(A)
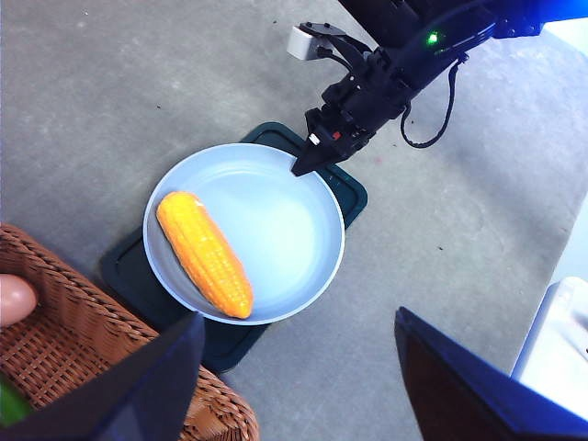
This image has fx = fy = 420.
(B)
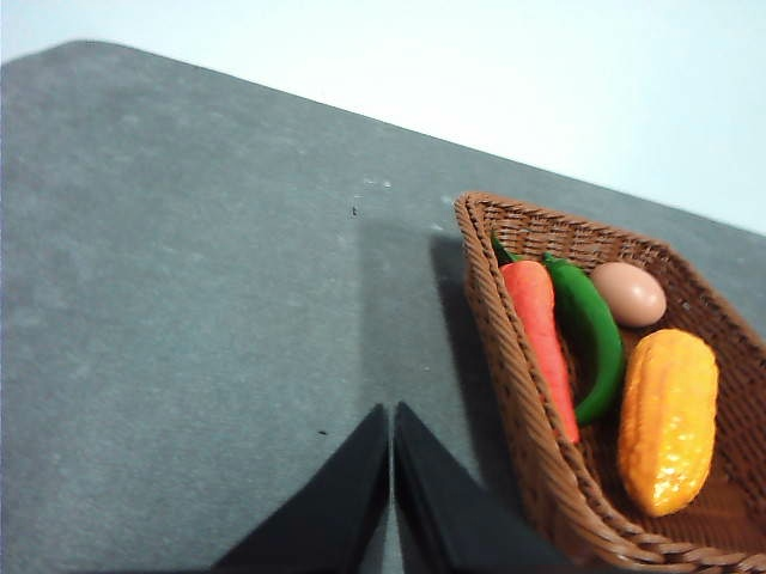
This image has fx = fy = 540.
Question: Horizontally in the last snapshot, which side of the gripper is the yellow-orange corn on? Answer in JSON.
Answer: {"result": "right"}

